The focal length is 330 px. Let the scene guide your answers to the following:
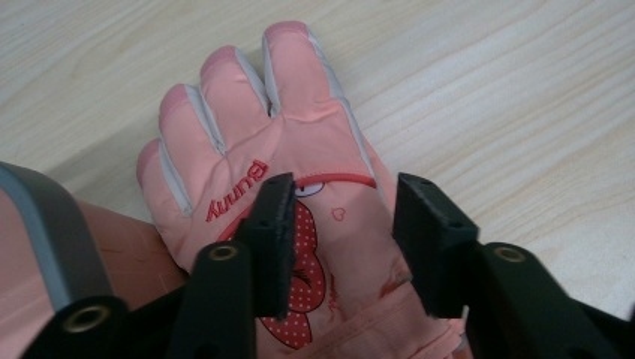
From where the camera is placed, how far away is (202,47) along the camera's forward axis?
200 mm

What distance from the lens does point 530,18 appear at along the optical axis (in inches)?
7.06

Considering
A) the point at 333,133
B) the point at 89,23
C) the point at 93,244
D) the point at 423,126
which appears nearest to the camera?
the point at 93,244

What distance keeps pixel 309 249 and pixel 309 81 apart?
0.083 meters

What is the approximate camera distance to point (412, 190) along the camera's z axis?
9.2 centimetres

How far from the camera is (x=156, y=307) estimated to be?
62 mm

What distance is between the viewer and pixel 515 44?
0.580 feet

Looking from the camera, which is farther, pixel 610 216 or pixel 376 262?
pixel 610 216

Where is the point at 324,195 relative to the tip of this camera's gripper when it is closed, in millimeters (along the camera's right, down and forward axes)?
(-7, -1, 16)

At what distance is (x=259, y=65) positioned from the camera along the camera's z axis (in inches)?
7.60

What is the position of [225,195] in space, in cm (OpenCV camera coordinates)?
(-4.1, 0.7, 14.4)

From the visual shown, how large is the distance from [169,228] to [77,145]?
9.6 centimetres

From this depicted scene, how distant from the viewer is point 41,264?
82 millimetres

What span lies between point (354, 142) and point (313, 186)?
0.090ft

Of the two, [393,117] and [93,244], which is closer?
[93,244]

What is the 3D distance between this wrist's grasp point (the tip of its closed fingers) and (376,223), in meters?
0.018

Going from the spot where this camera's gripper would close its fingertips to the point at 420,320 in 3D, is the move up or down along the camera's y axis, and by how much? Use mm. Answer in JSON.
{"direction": "down", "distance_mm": 35}

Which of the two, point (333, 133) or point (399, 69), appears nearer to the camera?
point (333, 133)

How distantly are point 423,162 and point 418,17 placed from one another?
0.087 metres

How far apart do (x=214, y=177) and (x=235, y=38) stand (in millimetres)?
98

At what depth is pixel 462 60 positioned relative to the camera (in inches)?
7.00

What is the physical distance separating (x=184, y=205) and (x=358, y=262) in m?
0.092

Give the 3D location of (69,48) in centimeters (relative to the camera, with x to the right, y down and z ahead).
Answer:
(-16.3, -8.7, 21.2)

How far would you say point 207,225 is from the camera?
142mm

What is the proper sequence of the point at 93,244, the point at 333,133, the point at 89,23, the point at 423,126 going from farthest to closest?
the point at 89,23 > the point at 423,126 > the point at 333,133 > the point at 93,244

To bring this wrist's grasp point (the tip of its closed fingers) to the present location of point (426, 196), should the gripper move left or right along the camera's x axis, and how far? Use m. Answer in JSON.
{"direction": "right", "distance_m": 0.020}

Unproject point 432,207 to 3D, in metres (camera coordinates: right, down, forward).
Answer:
(0.029, 0.007, 0.081)
